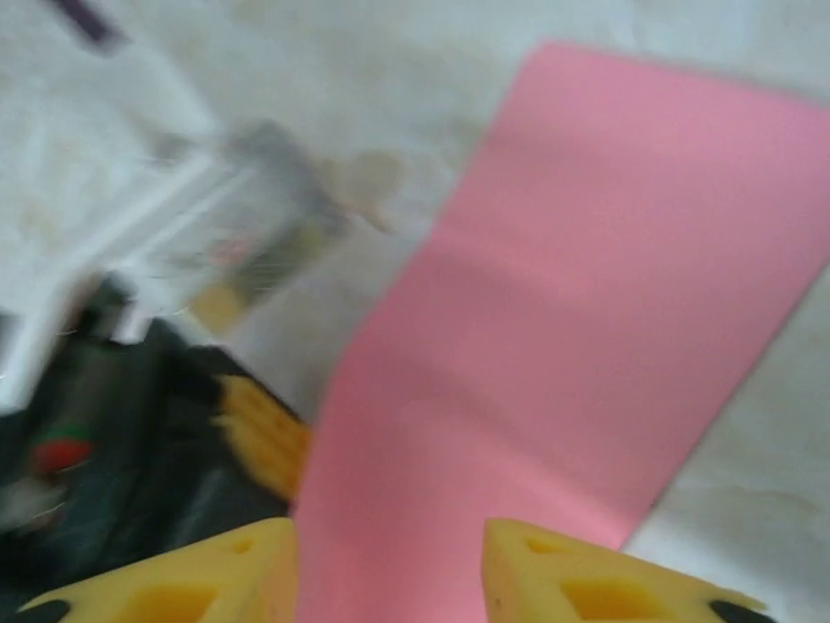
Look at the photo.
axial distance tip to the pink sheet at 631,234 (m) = 0.071
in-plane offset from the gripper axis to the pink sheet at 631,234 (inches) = right: 2.5, up: 1.4
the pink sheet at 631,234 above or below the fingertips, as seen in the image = above
